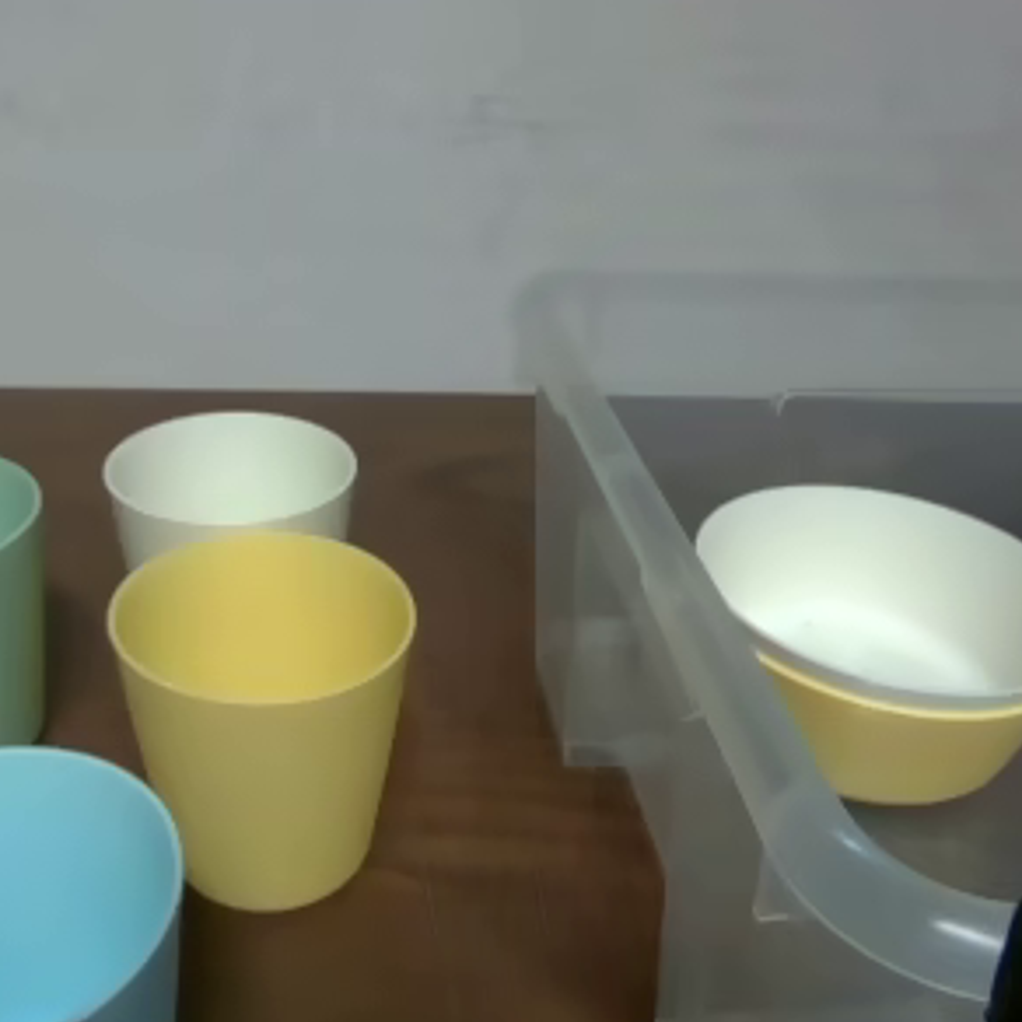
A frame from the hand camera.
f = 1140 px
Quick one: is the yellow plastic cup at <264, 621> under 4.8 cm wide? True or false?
False

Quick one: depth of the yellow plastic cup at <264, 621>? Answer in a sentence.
The depth of the yellow plastic cup at <264, 621> is 33 cm.

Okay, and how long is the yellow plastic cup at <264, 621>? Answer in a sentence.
Judging from the image, the yellow plastic cup at <264, 621> is about 10 cm long.

